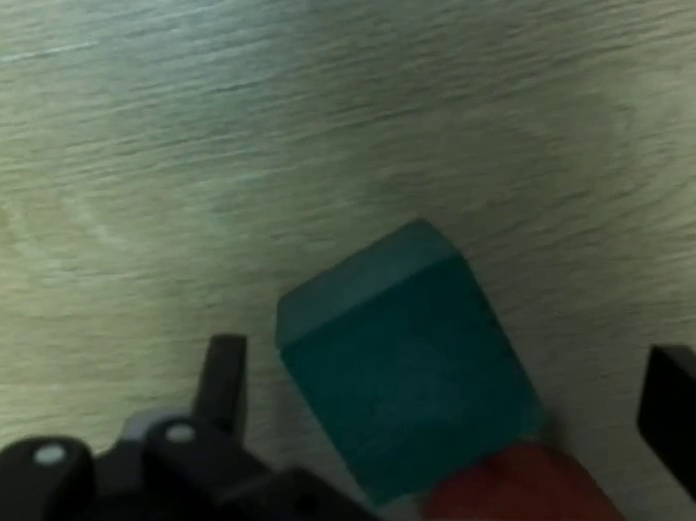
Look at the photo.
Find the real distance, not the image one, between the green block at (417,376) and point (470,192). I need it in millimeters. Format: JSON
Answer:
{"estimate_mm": 70}
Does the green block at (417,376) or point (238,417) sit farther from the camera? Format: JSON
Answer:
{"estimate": "green block at (417,376)"}
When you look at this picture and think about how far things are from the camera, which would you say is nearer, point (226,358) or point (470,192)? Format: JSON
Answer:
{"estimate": "point (226,358)"}
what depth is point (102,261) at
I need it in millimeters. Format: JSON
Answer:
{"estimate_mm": 213}
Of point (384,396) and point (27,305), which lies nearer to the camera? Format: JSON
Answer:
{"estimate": "point (384,396)"}
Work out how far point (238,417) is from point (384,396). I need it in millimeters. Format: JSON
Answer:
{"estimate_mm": 51}
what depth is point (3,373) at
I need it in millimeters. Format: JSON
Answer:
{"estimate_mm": 216}
